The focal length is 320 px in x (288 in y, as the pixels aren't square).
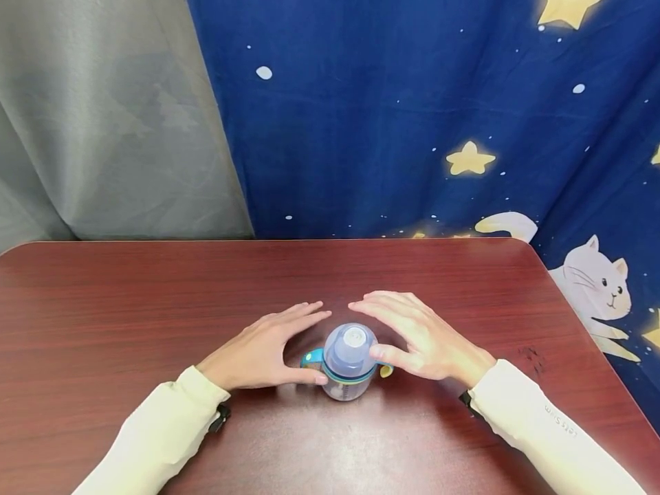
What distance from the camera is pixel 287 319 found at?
1.398 ft

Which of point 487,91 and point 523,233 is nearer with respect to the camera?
point 487,91

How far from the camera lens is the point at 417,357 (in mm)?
341

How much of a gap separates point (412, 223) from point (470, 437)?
41.1cm

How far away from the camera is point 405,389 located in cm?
45.4

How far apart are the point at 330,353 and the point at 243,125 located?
13.98 inches

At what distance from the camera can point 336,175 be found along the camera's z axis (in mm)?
541

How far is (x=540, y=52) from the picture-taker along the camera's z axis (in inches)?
15.18

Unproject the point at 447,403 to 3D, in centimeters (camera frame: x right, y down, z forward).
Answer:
(16.6, 24.7, 44.4)

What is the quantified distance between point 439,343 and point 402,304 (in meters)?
0.065

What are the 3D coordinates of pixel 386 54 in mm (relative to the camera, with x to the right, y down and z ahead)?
(70, -264, 394)

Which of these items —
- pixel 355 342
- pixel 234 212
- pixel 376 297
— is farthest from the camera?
pixel 234 212

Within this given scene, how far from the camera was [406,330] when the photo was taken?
1.178 feet

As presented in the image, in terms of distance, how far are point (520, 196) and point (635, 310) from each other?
28.4 centimetres

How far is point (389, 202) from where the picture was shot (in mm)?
595

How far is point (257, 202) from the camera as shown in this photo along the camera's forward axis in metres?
0.585

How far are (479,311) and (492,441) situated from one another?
0.728 ft

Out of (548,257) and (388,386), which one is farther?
(548,257)

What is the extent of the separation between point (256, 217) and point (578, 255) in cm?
60.2

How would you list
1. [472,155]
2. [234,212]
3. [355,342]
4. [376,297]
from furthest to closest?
1. [234,212]
2. [472,155]
3. [376,297]
4. [355,342]

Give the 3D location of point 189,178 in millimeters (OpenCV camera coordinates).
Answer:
(-226, -124, 568)

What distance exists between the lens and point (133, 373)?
464 mm
